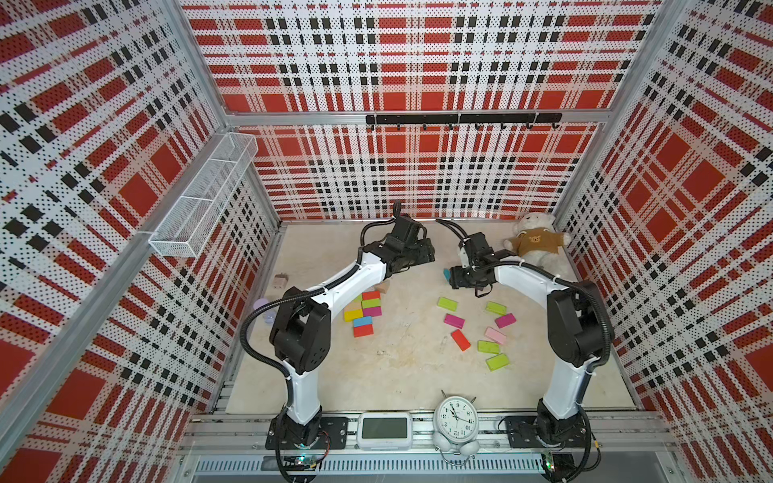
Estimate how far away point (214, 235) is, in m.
0.890
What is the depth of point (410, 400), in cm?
80.0
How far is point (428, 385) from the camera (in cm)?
83.3
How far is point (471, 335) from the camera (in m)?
0.919
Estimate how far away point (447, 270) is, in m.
1.060
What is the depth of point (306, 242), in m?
1.174
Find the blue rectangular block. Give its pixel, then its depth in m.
(358, 321), 0.952 m
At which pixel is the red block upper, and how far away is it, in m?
(376, 295), 1.008 m
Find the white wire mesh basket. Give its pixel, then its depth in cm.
(185, 232), 69.6 cm
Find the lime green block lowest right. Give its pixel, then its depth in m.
(495, 362), 0.866 m
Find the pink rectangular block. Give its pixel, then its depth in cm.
(494, 335), 91.5 cm
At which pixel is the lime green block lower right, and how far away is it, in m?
(489, 347), 0.885 m
